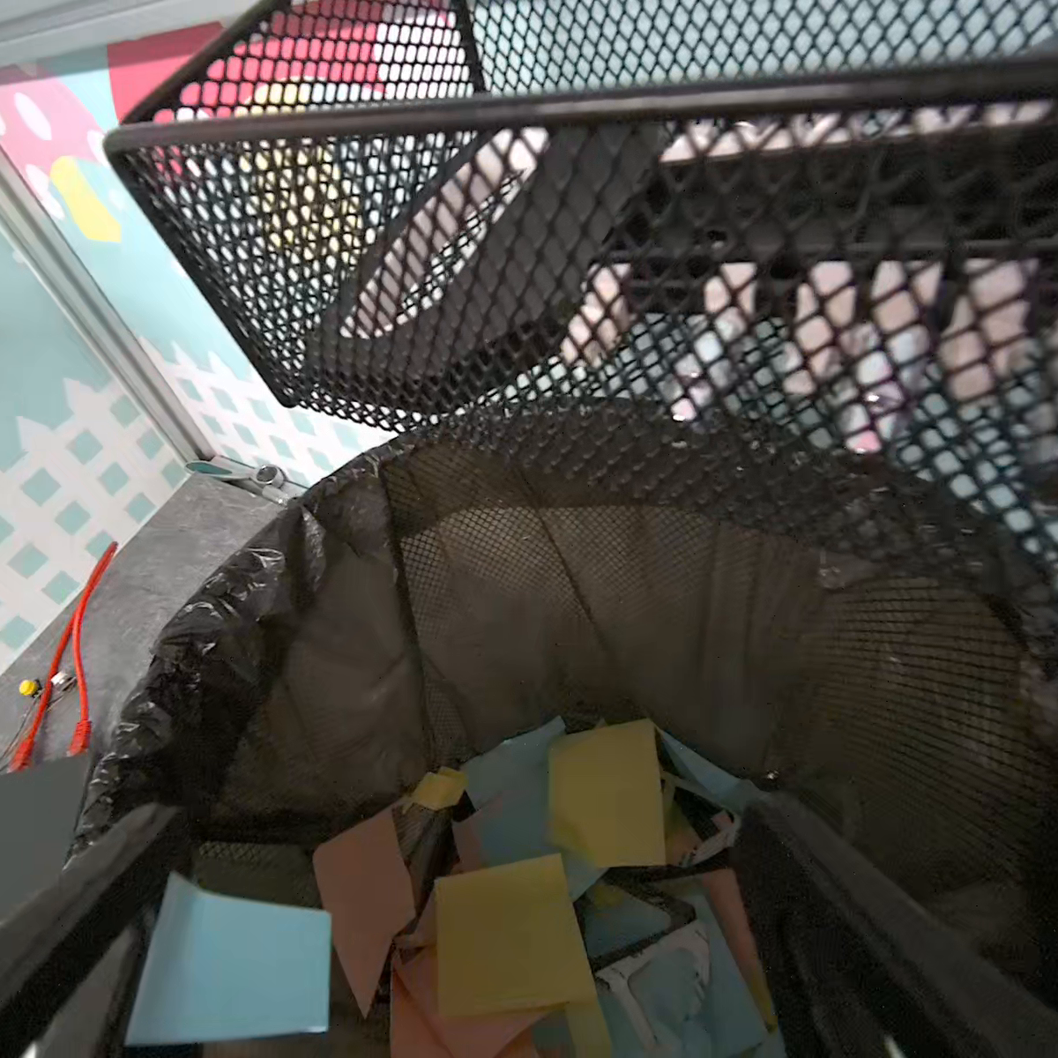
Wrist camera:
<question>the yellow sticky note near (x=512, y=953), width
Reply in plain English.</question>
<answer>Around 7.6 cm across.</answer>
<question>For the blue sticky note near (x=517, y=755) and the yellow sticky note near (x=512, y=953), which is farther from the camera? Reply in plain English.</question>
<answer>It's the blue sticky note.</answer>
